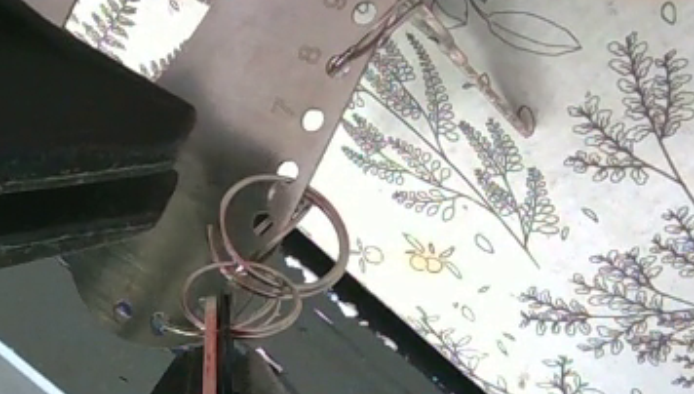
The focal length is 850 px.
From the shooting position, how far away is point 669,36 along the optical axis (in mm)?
191

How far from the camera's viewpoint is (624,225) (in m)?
0.214

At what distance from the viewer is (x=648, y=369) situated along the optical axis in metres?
0.233

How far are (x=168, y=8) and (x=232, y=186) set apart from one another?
0.313 ft

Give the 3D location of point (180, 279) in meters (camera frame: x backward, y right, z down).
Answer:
(-0.146, -0.029, 0.015)

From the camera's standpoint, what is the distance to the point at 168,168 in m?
0.134

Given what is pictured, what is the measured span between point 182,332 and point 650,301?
130 millimetres

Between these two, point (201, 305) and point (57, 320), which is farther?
point (57, 320)

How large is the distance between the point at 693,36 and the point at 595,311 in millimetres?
74

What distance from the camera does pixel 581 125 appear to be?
20.5cm

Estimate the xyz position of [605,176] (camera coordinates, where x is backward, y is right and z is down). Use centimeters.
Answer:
(-21.0, 6.0, -0.4)

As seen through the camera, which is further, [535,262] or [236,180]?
[535,262]

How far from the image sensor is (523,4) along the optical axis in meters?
0.195

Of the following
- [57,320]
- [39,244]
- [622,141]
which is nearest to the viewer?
[39,244]

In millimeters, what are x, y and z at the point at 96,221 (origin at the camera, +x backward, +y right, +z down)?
(-131, -40, 4)

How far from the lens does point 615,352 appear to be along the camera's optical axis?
23.3 cm

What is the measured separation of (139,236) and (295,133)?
0.033m

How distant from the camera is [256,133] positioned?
143 millimetres

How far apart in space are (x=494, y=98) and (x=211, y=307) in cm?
10.1

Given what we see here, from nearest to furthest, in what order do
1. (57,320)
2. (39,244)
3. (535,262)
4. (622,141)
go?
(39,244), (622,141), (535,262), (57,320)

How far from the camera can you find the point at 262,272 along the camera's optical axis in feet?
0.466
